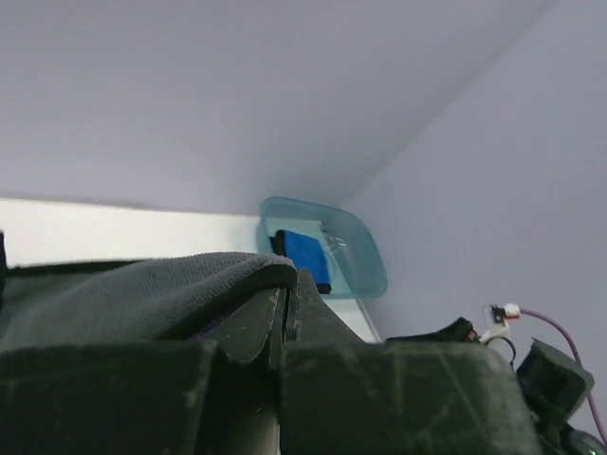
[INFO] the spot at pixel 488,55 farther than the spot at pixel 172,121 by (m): 0.16
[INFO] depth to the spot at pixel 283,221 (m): 0.93
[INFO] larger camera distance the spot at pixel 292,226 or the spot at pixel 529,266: spot at pixel 292,226
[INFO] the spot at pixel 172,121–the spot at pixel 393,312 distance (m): 0.68
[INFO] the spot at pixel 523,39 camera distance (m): 0.72
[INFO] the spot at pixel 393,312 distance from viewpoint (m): 0.94
